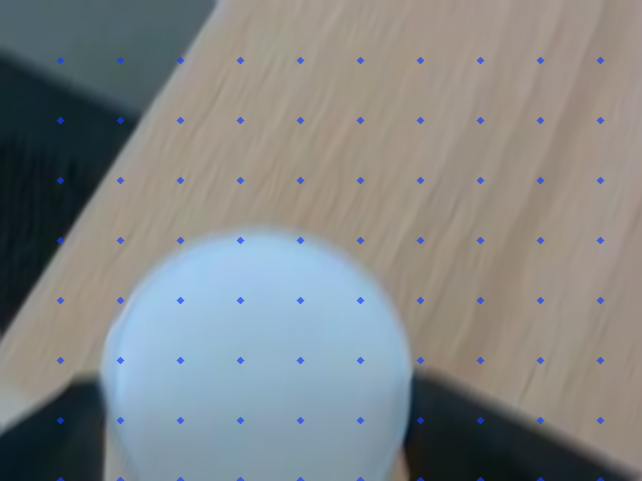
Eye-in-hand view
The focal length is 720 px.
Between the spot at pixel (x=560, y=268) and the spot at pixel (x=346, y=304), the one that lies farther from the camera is the spot at pixel (x=560, y=268).
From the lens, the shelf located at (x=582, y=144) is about 0.21 m away.
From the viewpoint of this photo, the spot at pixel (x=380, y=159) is 0.20 m away.
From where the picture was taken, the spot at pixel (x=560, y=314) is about 0.19 m away.
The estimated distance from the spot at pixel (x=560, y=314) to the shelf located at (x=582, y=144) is 0.05 m.
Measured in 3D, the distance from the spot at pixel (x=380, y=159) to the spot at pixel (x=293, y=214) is 0.03 m.
